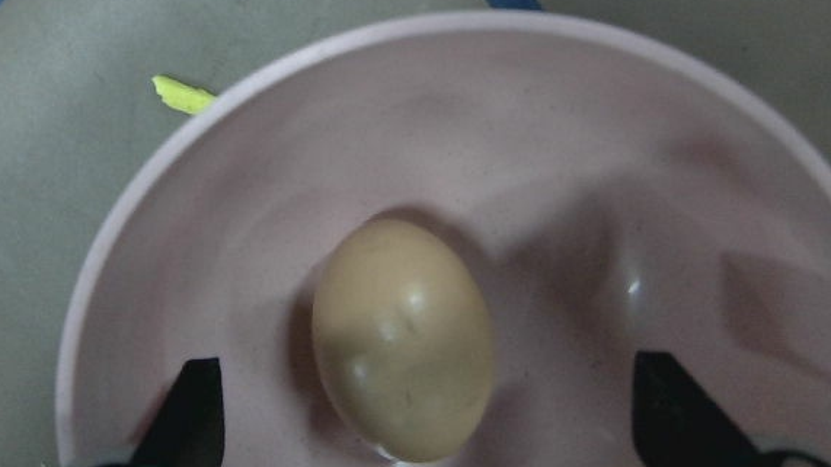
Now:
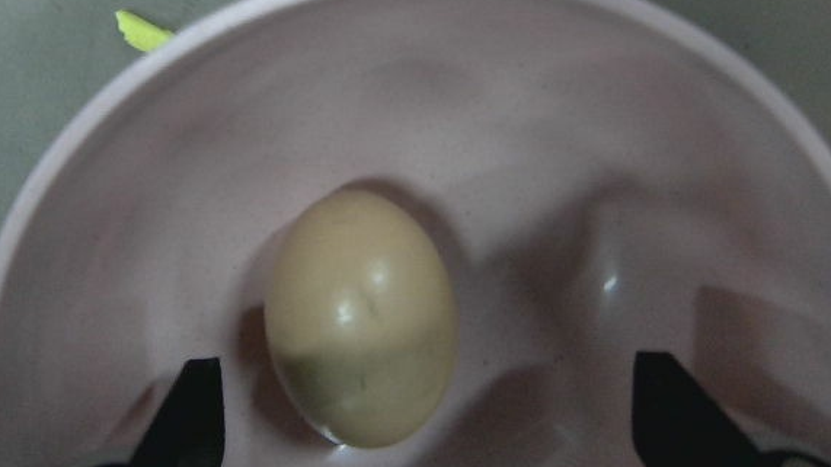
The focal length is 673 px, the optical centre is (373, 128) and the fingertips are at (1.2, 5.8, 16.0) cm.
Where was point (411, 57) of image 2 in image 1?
[424, 93]
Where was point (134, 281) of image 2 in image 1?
[193, 322]
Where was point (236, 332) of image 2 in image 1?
[289, 363]
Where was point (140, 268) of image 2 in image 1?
[196, 309]
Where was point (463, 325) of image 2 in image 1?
[500, 337]
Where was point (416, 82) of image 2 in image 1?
[433, 114]
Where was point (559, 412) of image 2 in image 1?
[602, 417]
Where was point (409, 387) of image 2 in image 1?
[453, 400]
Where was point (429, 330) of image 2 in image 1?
[466, 344]
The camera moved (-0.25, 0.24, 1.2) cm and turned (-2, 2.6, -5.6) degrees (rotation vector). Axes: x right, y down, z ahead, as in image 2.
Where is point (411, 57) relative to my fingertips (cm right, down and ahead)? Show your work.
Same point in image 1: (424, 93)
Lens distortion: small
With the camera's turn undone = (424, 93) rotated by (2, -2.6, 5.6) degrees = (398, 73)
Disparity in y = 73 - 57 = 16 px
Pixels from centre = 73 - 128 = -55 px
Depth = (focal length · move down - pixels from centre · move ahead) / disparity = (673 · 0.24 - (-55) · 1.2) / 16 = (161.52 - (-66)) / 16 = 227.52 / 16 = 14.2 cm
Right of the camera = (x - centre x) · depth / focal length = (411 - 373) · 14.2 / 673 = 0.8 cm
Down from the camera = (y - centre y) · depth / focal length = (57 - 128) · 14.2 / 673 = -1.5 cm
Offset = (right, down, depth) - fingertips = (0.8, -1.5, 14.2) - (1.2, 5.8, 16.0) = (-0.4, -7.3, -1.8) cm
Between the fingers? no
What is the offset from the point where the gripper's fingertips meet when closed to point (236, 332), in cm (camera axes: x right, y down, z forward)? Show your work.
Same point in image 1: (289, 363)
Lens distortion: small
With the camera's turn undone = (289, 363) rotated by (2, -2.6, 5.6) degrees = (238, 328)
Disparity in y = 328 - 332 = -4 px, too small to triangulate
Depth by eye ≈ 16.4 cm
Right of the camera = (x - centre x) · depth / focal length = (236 - 373) · 16.4 / 673 = -3.3 cm
Down from the camera = (y - centre y) · depth / focal length = (332 - 128) · 16.4 / 673 = 5.0 cm
Offset = (right, down, depth) - fingertips = (-3.3, 5.0, 16.4) - (1.2, 5.8, 16.0) = (-4.5, -0.8, 0.4) cm
Between the fingers? maybe
